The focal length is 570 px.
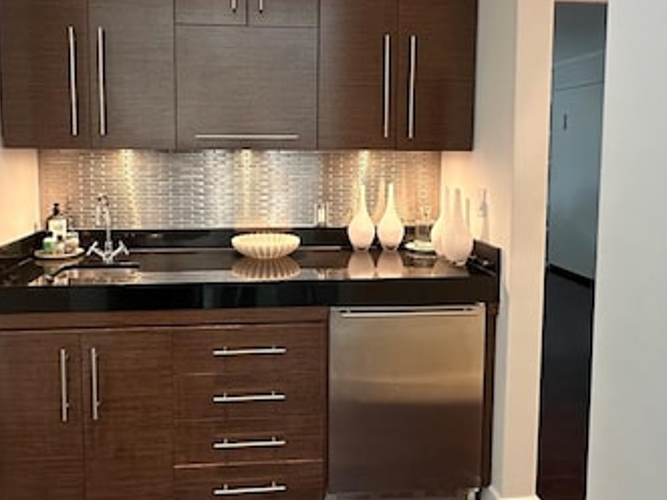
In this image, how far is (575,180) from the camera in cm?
622

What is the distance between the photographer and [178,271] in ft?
7.45

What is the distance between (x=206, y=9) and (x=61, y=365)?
58.1 inches

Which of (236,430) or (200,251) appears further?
(200,251)

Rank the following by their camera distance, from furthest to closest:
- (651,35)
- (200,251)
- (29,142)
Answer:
(200,251) → (29,142) → (651,35)

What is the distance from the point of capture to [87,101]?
217 cm

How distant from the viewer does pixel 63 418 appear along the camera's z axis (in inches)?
81.3

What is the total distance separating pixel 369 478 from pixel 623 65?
5.94 ft

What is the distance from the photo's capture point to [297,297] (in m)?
2.14

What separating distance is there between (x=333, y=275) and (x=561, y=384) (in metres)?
2.17

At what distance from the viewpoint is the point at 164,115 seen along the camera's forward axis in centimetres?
224

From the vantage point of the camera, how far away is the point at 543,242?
2.21 metres

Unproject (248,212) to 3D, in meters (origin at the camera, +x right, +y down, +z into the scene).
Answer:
(-0.42, -0.19, 2.72)

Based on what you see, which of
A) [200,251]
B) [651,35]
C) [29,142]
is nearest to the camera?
[651,35]

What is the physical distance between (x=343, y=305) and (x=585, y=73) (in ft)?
16.3

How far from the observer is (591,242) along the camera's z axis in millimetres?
6112

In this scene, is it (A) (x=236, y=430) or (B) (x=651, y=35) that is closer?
(B) (x=651, y=35)

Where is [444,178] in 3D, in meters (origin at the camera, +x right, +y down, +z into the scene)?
(0.53, -0.36, 2.77)

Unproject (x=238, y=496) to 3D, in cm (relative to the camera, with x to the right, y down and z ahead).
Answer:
(-37, 92, 224)

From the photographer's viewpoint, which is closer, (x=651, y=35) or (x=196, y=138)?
(x=651, y=35)

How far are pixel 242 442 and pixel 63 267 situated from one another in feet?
3.30

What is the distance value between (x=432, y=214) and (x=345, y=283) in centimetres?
86

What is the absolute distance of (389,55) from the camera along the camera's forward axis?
234cm
